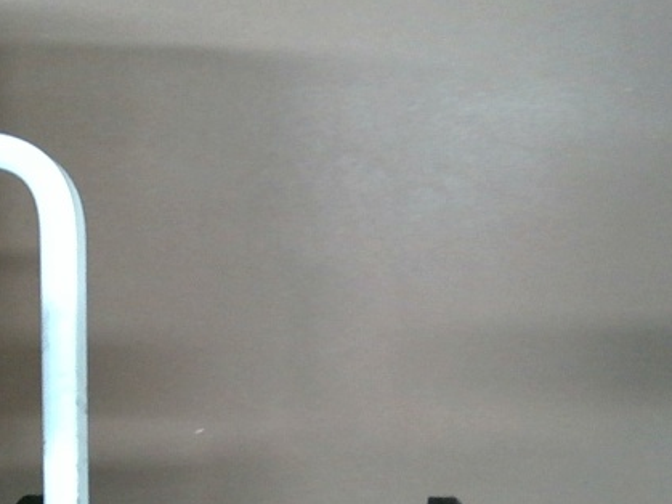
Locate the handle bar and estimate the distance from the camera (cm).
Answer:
[63,398], 12.2 cm

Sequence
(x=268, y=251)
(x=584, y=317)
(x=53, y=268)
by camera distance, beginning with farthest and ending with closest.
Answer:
(x=584, y=317)
(x=268, y=251)
(x=53, y=268)

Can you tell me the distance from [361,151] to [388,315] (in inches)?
3.03

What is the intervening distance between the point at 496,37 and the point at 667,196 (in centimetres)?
11.3

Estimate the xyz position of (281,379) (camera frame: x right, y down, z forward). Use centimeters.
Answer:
(-2.6, 6.0, 28.7)

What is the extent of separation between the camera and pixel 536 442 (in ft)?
0.992

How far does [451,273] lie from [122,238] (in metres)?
0.153

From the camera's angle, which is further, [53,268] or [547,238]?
[547,238]

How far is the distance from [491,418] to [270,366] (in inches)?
4.31

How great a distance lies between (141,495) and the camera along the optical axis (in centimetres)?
27.5

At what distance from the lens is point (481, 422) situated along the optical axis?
0.299 meters

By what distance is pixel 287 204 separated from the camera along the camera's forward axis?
28.9 centimetres

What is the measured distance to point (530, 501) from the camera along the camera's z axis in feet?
0.987

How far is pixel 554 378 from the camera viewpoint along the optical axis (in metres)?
0.305

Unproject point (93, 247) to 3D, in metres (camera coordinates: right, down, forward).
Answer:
(-0.110, -0.002, 0.275)

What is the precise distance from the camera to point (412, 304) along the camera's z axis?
29.6 cm

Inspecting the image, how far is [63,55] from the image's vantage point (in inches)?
10.86
